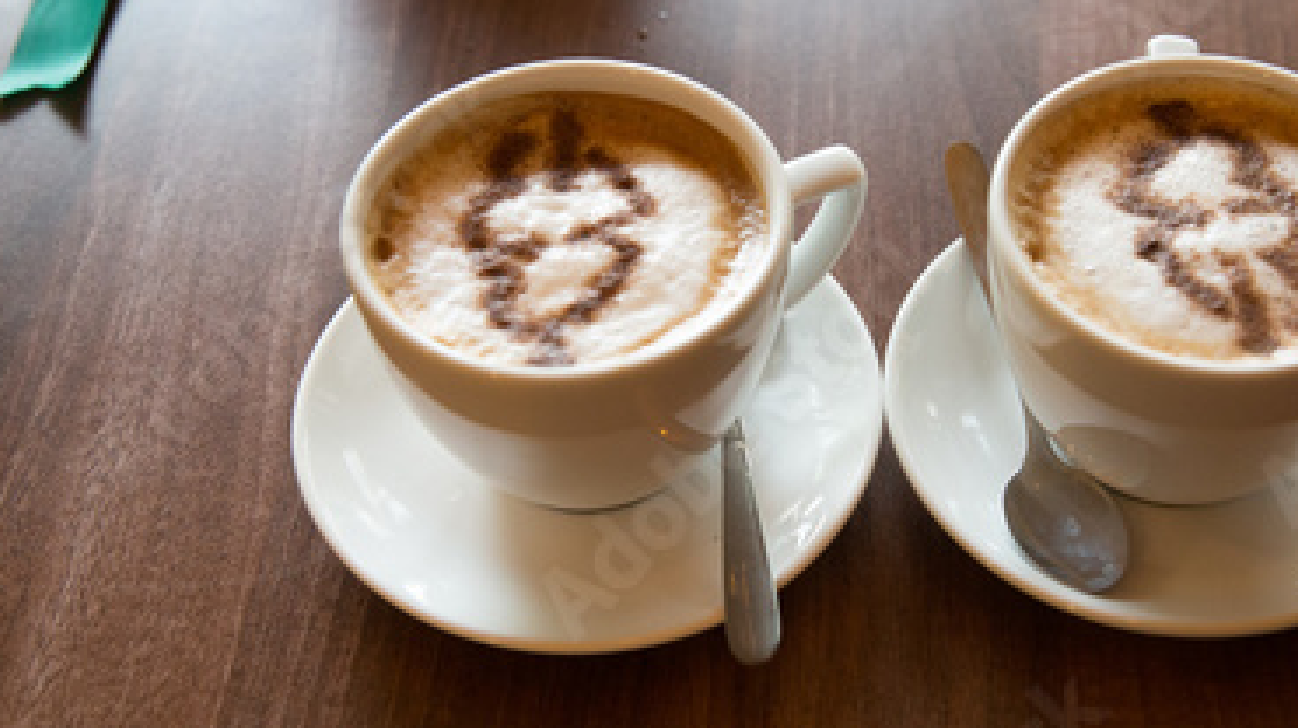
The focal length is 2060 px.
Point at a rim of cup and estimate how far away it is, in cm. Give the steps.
Location: (579, 85)
Edge pixels: (341, 215), (781, 166)
Span in the image = √((781 − 341)² + (215 − 166)²) = 443 px
True span ≈ 11.2 cm
Depth = focal length × true span ÷ span in the image = 2060 × 11.2 ÷ 443 = 52.1 cm
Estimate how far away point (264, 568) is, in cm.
50.6
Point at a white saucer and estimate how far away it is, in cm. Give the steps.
Location: (579, 554)
Edge pixels: (320, 526), (872, 463)
Span in the image = √((872 − 320)² + (526 − 463)²) = 556 px
True span ≈ 13.6 cm
Depth = focal length × true span ÷ span in the image = 2060 × 13.6 ÷ 556 = 50.4 cm
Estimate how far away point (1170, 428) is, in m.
0.477
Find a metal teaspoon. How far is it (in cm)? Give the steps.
Location: (1044, 477)
Edge pixels: (953, 145), (1089, 593)
Span in the image = √((1089 − 953)² + (593 − 145)²) = 468 px
True span ≈ 11.5 cm
Depth = focal length × true span ÷ span in the image = 2060 × 11.5 ÷ 468 = 50.6 cm
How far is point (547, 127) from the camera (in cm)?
52.9
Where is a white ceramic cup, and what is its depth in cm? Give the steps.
Location: (649, 383)
Edge pixels: (425, 418), (858, 166)
Span in the image = √((858 − 425)² + (418 − 166)²) = 501 px
True span ≈ 11.6 cm
Depth = focal length × true span ÷ span in the image = 2060 × 11.6 ÷ 501 = 47.7 cm
